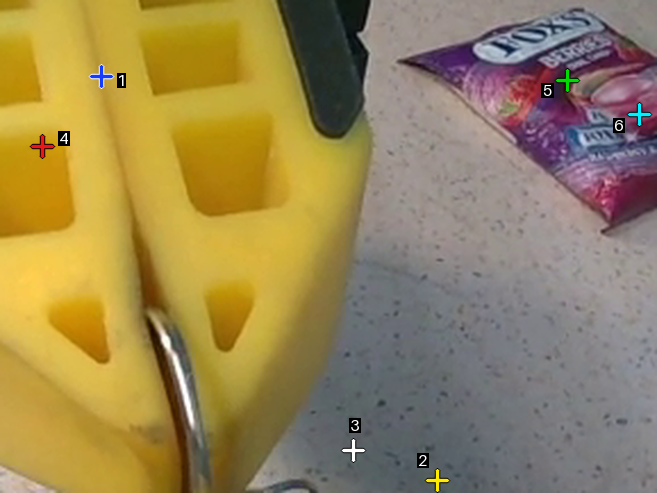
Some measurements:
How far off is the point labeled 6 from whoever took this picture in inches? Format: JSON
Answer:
{"result_in": 19.9}
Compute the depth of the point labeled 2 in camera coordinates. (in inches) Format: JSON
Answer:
{"result_in": 13.7}
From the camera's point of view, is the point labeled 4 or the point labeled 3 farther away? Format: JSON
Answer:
{"result": "point labeled 3"}
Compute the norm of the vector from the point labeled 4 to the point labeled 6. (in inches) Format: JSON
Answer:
{"result_in": 18.5}
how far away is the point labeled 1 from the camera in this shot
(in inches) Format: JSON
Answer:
{"result_in": 3.3}
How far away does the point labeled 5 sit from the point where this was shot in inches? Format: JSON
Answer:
{"result_in": 20.3}
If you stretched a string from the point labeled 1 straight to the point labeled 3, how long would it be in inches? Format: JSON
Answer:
{"result_in": 11.2}
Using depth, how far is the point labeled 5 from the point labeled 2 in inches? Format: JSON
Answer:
{"result_in": 10.3}
